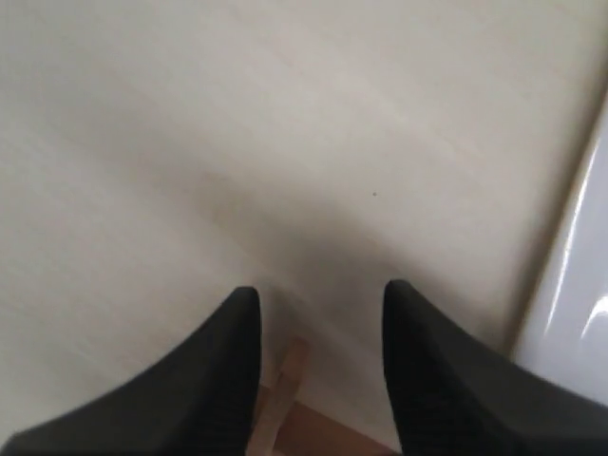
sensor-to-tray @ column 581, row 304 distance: 5.2 inches
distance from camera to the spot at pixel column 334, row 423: 5.6 inches
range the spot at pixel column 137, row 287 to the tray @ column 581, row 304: 5.1 inches
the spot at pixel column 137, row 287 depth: 5.7 inches
